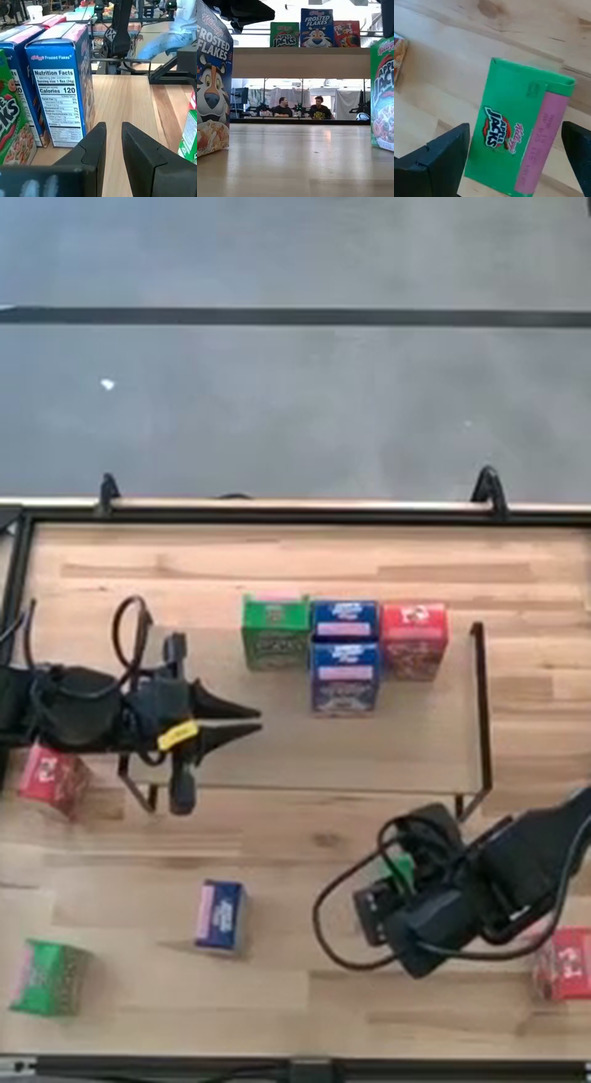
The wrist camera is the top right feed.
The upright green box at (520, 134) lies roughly 2.1 centimetres from the fingertips.
